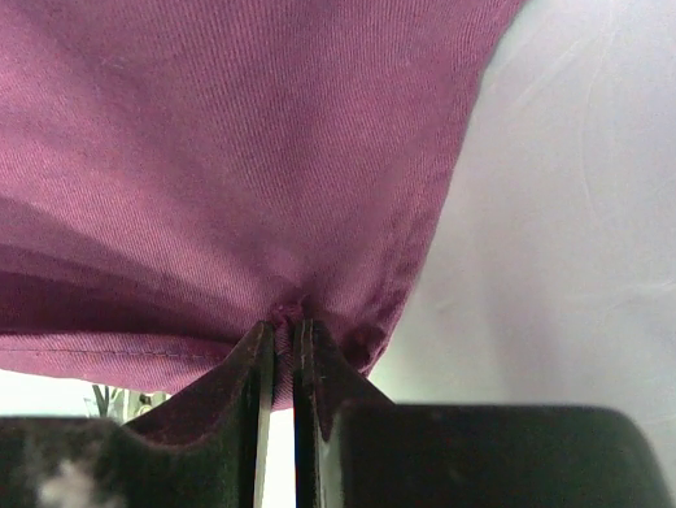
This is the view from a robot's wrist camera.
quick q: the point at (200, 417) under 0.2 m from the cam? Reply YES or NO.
YES

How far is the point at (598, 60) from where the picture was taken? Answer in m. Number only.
0.097

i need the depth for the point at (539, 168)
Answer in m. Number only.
0.110

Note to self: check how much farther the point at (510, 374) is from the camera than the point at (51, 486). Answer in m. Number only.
0.091

